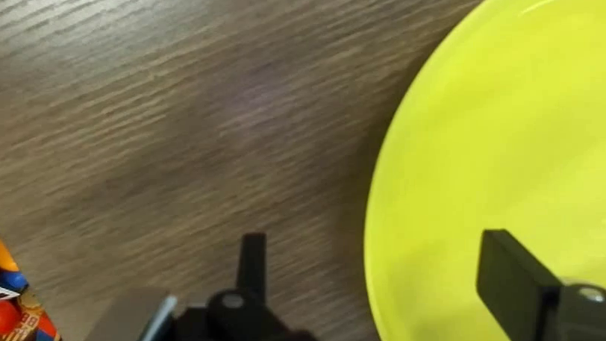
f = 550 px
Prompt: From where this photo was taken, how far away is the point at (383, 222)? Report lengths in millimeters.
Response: Maybe 187 millimeters.

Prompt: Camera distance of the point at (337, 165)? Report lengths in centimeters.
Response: The camera is 19.1 centimeters from the point at (337, 165).

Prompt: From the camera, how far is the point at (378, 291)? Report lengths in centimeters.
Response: Roughly 18.9 centimeters.

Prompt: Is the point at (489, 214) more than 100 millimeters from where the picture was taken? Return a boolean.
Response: True

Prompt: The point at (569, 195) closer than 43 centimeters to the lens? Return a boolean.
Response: True

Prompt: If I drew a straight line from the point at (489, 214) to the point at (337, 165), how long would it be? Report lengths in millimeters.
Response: Just about 58 millimeters.

